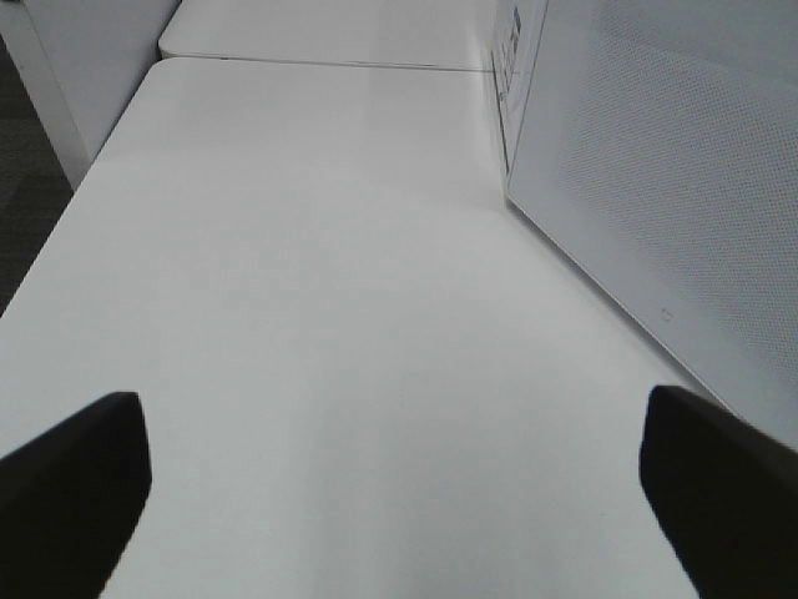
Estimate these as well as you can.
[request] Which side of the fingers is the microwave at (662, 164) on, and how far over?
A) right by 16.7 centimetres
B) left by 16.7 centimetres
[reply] A
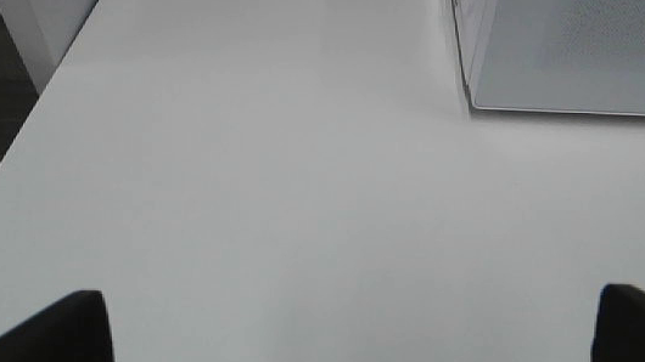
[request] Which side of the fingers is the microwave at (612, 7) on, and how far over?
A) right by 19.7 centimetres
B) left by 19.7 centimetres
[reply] A
